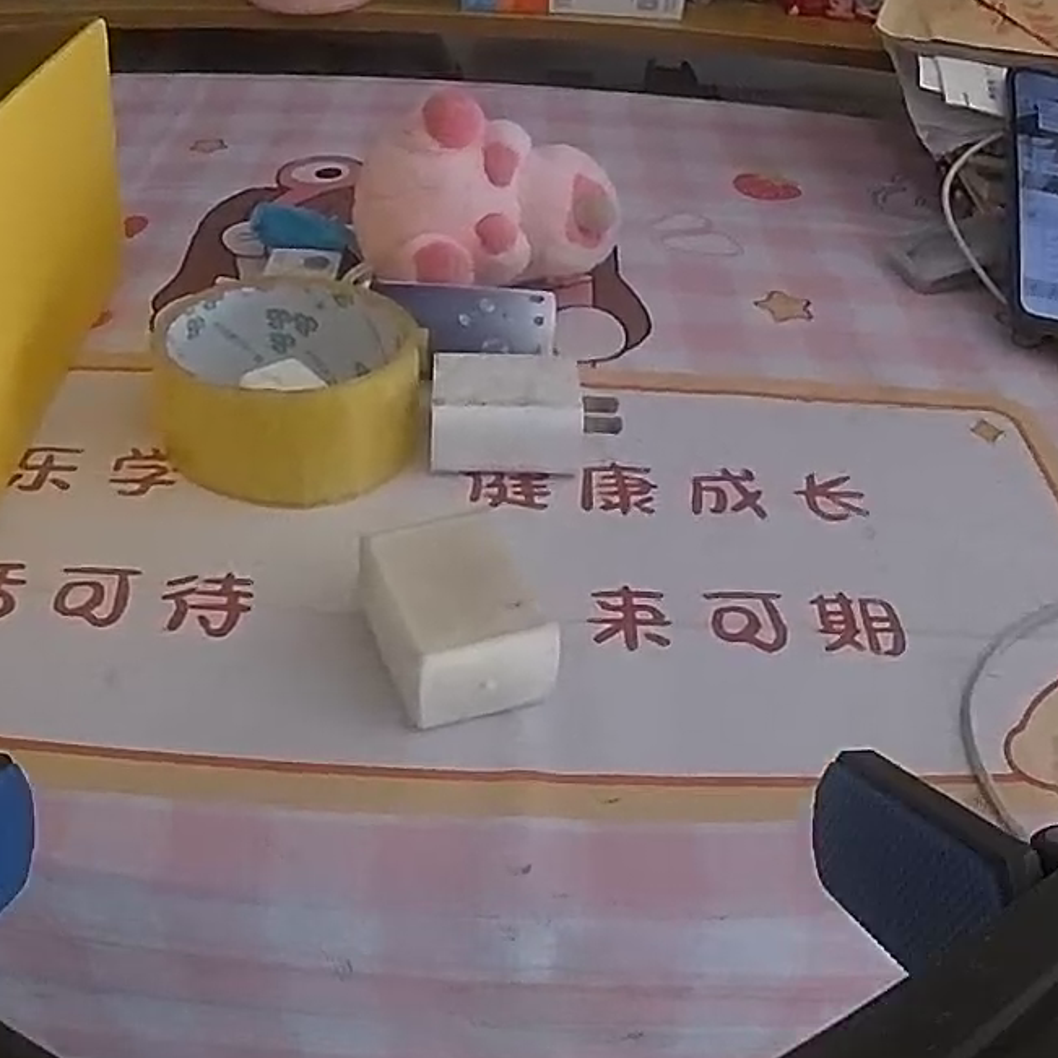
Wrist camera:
Scanning the photo bottom row first and moving up, which gets encountered later, the block located at 459,621 or the tape roll located at 286,407?
the tape roll
Viewing this photo on a small screen that starts at the top and scrolls down, which of the tape roll located at 286,407 or the soft plush located at 485,195 comes into view last?
the tape roll
If the robot clears objects from left to right in the image, which does it pick first, the soft plush located at 485,195 or the tape roll located at 286,407?
the tape roll
With y measured upward from the image's bottom edge, is the y of the soft plush located at 485,195 less than the y of the block located at 459,621?
no
Suppose the tape roll located at 286,407 is to be moved into the soft plush located at 485,195's column of the photo. Is the needed shift toward the left?
no
